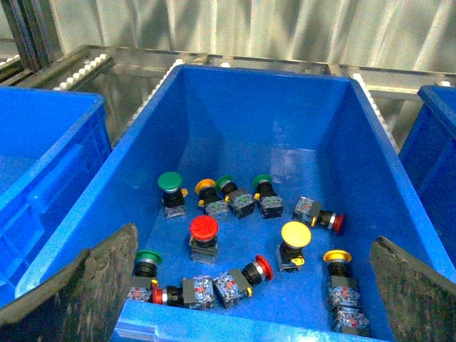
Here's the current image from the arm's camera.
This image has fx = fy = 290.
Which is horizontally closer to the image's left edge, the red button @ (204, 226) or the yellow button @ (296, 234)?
the red button
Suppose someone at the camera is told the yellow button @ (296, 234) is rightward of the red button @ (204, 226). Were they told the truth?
yes
